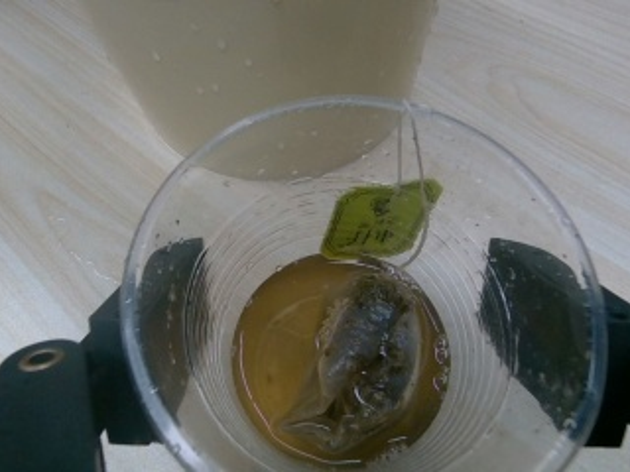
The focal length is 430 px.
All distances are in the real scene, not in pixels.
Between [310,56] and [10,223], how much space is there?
14.2 centimetres

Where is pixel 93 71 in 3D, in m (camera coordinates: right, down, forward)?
(-0.114, -0.084, 0.216)

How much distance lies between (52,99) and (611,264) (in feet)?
0.854

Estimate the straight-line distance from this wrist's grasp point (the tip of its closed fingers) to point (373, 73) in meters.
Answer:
0.072

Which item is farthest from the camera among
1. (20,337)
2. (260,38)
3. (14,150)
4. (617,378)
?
(14,150)

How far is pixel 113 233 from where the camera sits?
0.173 m

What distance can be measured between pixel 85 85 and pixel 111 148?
4.5 centimetres

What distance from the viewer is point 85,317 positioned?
0.510 ft

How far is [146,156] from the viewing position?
19.1cm

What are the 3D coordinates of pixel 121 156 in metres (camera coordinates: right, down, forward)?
(-0.088, -0.036, 0.191)

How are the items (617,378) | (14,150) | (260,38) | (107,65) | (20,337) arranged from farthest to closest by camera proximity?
(107,65)
(14,150)
(20,337)
(260,38)
(617,378)

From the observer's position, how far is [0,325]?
153 mm

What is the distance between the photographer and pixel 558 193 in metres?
0.183

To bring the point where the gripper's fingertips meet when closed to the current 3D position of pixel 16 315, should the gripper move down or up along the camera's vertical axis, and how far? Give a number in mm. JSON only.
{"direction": "down", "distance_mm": 23}

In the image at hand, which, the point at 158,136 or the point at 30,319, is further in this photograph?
the point at 158,136

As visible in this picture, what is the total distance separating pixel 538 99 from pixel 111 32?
189 millimetres

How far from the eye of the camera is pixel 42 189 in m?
0.182

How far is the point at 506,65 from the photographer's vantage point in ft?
0.720

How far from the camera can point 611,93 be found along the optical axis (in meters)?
0.211

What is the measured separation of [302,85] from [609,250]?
0.137m

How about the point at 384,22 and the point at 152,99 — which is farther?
the point at 152,99

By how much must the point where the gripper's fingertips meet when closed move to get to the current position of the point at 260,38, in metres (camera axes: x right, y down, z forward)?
(-0.022, -0.062, 0.008)

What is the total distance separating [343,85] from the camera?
144mm

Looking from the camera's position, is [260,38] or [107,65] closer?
[260,38]

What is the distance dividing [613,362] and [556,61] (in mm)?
203

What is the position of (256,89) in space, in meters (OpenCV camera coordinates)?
(-0.019, -0.048, 0.138)

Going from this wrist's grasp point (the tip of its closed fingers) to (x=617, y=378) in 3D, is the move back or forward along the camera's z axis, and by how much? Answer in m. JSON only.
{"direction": "back", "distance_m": 0.043}
